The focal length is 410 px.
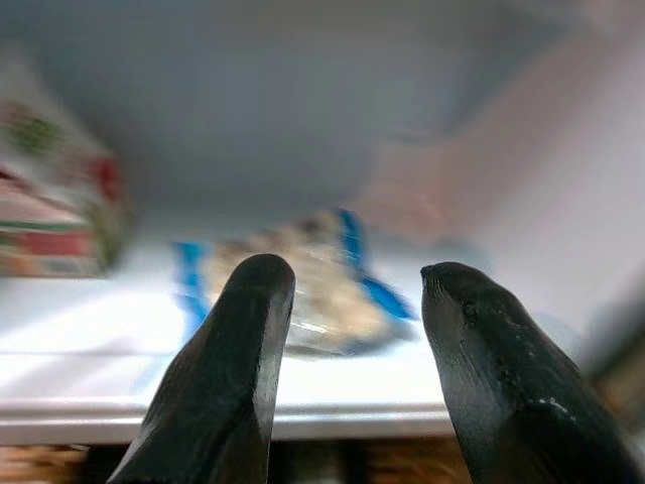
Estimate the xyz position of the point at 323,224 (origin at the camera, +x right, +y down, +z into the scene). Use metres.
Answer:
(0.001, -0.009, 0.278)

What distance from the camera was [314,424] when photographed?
0.640 ft

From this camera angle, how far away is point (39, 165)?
0.649 feet

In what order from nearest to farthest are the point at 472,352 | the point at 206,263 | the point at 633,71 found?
the point at 472,352 < the point at 633,71 < the point at 206,263

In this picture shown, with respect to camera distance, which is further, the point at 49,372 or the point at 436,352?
the point at 49,372

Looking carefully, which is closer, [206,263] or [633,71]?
[633,71]

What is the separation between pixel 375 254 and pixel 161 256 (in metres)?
0.136

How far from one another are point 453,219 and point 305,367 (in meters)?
0.161

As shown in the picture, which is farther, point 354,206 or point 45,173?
point 354,206

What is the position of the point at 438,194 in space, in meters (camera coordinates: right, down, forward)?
(0.090, -0.033, 0.314)

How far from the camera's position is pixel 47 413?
0.185 m

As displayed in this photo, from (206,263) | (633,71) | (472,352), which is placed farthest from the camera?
(206,263)

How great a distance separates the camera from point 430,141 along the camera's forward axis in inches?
11.85

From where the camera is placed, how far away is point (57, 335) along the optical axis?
0.210m

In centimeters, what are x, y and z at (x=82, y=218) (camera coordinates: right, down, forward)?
(-12.1, -1.0, 20.6)

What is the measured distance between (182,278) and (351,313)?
10.2cm

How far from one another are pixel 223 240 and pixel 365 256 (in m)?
0.094

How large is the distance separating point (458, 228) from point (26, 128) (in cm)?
26.6

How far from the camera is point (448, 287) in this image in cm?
8.2

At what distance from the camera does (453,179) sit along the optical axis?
30.6 centimetres

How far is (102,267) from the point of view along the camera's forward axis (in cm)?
22.5

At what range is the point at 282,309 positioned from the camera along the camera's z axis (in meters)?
0.082

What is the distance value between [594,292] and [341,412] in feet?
0.432
